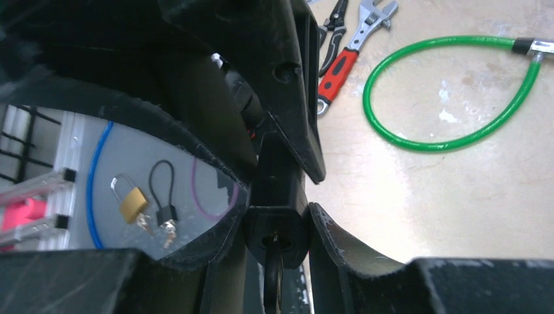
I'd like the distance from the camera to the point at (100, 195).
Roughly 23.6 in.
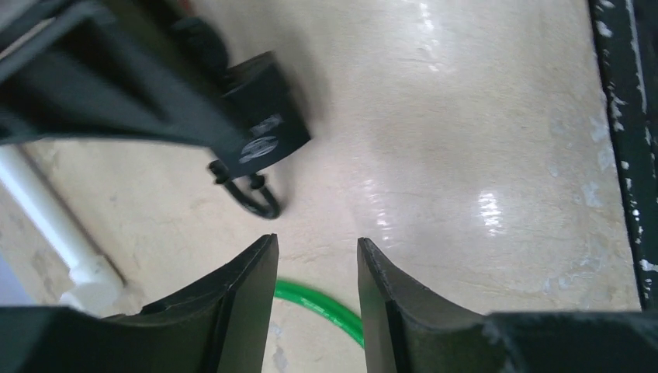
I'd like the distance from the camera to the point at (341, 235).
Roughly 8.7 in.
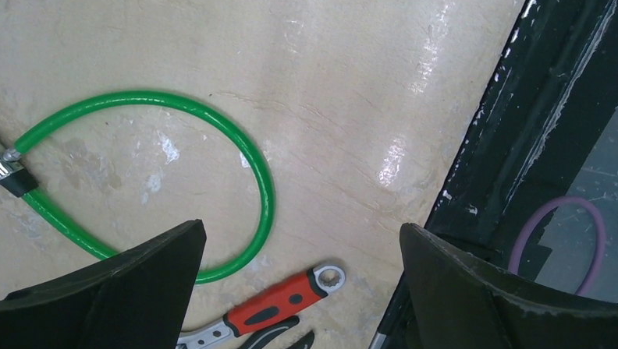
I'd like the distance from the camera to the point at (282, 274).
Roughly 13.4 in.
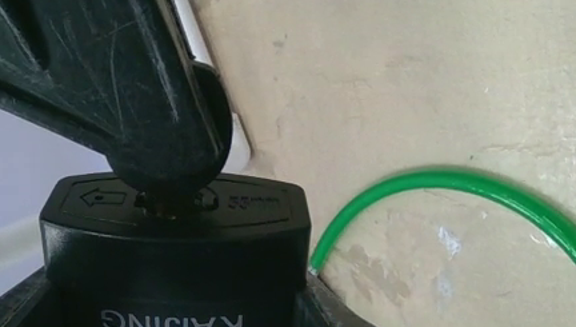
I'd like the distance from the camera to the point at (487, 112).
Roughly 14.0 in.
